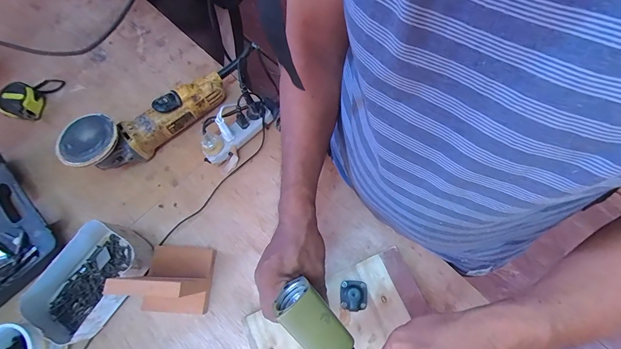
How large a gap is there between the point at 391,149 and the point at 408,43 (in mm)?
92

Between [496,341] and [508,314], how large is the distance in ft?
0.077

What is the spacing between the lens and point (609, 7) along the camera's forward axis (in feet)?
0.449

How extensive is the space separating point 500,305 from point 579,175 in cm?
12.5

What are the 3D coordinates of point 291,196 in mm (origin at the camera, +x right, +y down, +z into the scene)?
(-23, 26, 371)

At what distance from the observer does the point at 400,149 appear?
26.0 centimetres

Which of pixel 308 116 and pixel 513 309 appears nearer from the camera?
pixel 513 309

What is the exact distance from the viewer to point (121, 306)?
19.71 inches

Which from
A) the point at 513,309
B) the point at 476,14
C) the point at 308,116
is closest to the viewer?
the point at 476,14

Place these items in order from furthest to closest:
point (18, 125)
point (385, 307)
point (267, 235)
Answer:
point (18, 125) → point (267, 235) → point (385, 307)

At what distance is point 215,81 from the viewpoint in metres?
0.586

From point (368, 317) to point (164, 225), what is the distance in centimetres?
38.7

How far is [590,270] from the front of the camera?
246 millimetres

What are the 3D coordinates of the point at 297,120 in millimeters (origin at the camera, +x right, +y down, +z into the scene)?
(-16, -67, 377)

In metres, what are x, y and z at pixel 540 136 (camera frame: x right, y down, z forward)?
(0.137, -0.023, 0.181)

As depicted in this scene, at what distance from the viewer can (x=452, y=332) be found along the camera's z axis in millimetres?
248

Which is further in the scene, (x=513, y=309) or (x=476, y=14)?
(x=513, y=309)

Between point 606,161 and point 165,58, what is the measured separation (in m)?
0.739

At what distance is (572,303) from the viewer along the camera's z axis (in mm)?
236

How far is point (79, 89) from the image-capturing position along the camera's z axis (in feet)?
2.221

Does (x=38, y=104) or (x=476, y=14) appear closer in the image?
(x=476, y=14)

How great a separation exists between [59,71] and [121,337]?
595 mm

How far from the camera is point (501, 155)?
20.6cm
